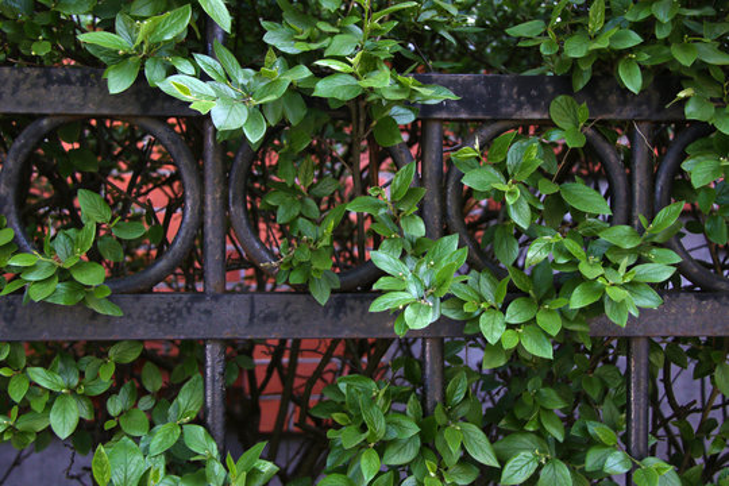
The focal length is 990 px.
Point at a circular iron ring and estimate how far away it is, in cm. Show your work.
Location: (253, 235)
Edges: (228, 201), (381, 272)
Size in pixels = √((381 − 228)² + (272 − 201)²) = 169 px
Actual size ≈ 15.5 cm
Distance = focal length × actual size / size in pixels = 990 × 15.5 / 169 = 90.8 cm
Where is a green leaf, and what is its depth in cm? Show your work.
Location: (105, 41)
Edges: (78, 35), (130, 45)
Size in pixels = √((130 − 78)² + (45 − 35)²) = 53 px
Actual size ≈ 4.4 cm
Distance = focal length × actual size / size in pixels = 990 × 4.4 / 53 = 82.2 cm
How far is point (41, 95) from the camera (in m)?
0.893
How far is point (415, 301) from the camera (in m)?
0.831
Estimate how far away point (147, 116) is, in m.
0.908
